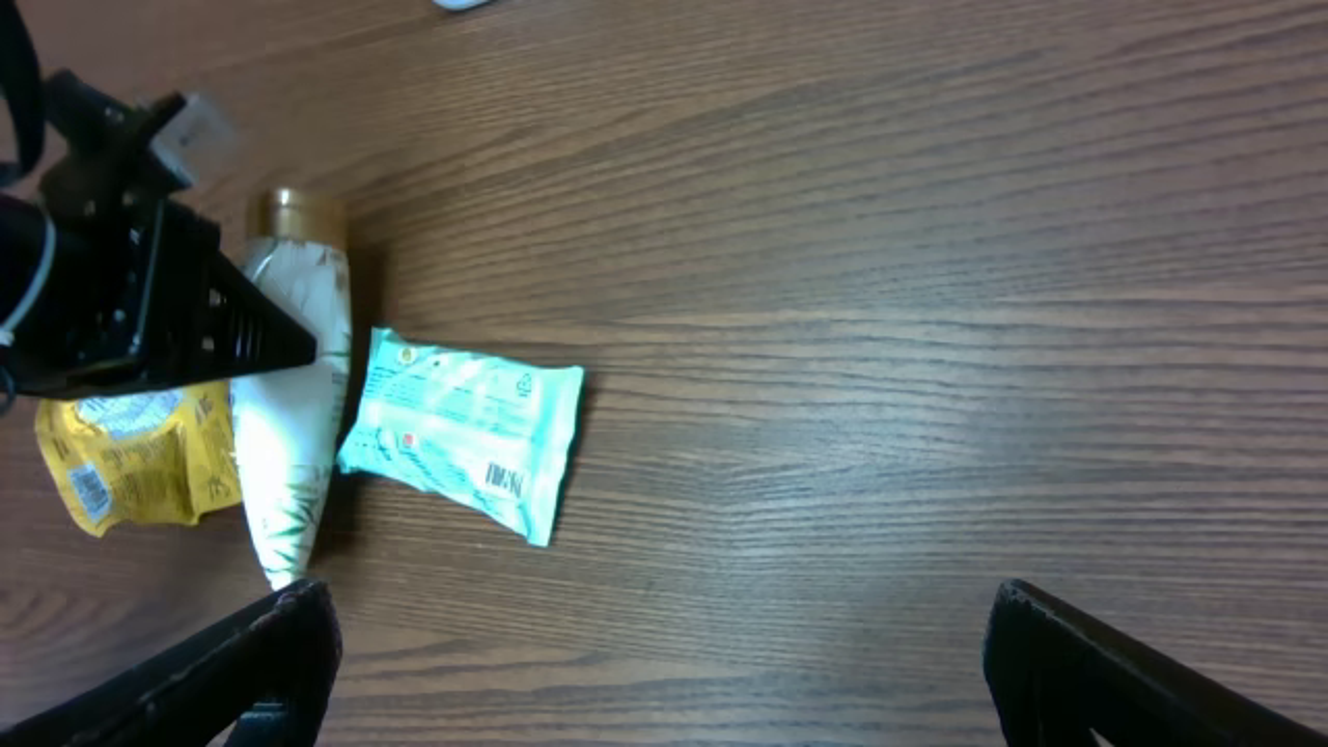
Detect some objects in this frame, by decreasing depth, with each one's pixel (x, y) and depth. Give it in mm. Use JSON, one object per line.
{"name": "yellow packet", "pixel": [156, 457], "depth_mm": 401}
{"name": "white object", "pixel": [287, 424], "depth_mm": 334}
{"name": "light blue packet", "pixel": [488, 434], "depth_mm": 333}

